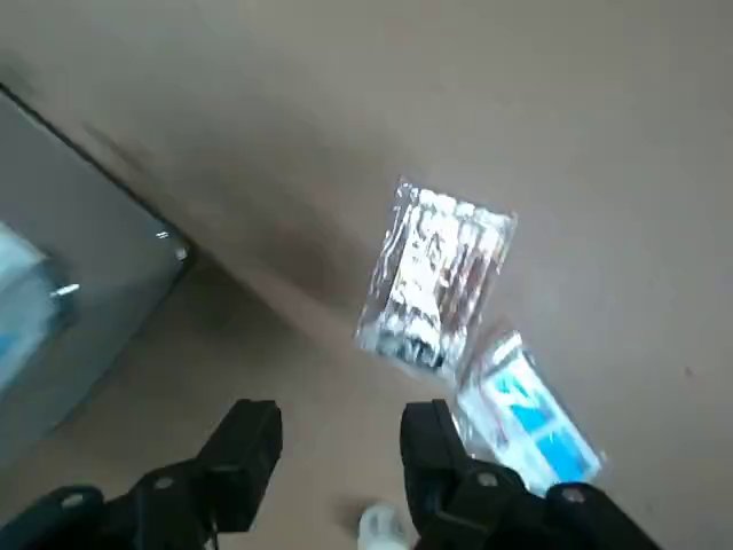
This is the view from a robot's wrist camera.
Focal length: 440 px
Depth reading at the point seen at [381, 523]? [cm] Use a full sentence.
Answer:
In camera coordinates, the point seen at [381, 523] has a depth of 29.5 centimetres.
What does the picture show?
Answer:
Black gripper jaws are over a plain brownish surface with two clear plastic packets, a small white object, and part of a grey container at the left.
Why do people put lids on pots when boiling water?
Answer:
A lid traps heat, so the water boils sooner and less energy is used.
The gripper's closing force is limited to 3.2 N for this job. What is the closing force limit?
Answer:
3.2 N
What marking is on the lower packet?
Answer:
Blue and white printing
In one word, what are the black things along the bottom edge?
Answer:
Gripper
